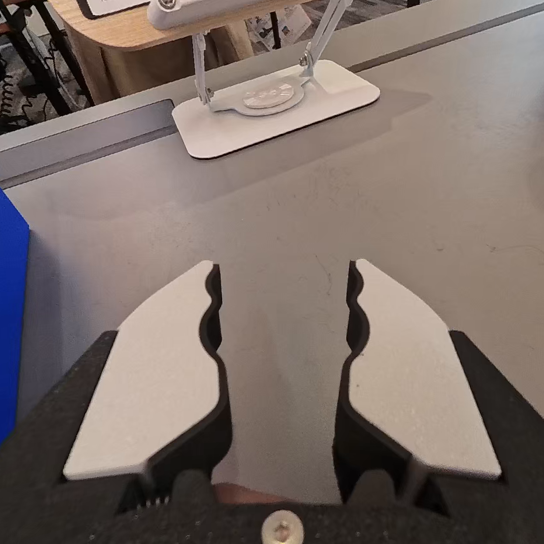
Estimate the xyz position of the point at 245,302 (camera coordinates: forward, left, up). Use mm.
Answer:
(235, 16, -21)

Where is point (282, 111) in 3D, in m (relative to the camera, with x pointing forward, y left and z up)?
(0.412, -0.014, 0.181)

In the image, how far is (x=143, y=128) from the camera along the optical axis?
1.517 ft

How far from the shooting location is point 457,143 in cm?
31.1

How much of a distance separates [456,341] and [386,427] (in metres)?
0.034

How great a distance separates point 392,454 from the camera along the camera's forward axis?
62 mm

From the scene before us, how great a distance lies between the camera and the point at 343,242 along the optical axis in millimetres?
255

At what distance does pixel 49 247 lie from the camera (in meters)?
0.323

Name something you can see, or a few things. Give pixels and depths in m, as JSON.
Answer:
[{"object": "white stand", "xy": [273, 115], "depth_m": 0.412}, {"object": "grey tabletop", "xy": [459, 233], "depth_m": 0.238}]

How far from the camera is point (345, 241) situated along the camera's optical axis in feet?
0.838

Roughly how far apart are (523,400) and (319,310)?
151 mm

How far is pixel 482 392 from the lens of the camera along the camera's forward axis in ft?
0.234

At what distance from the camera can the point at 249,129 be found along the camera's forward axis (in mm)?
396
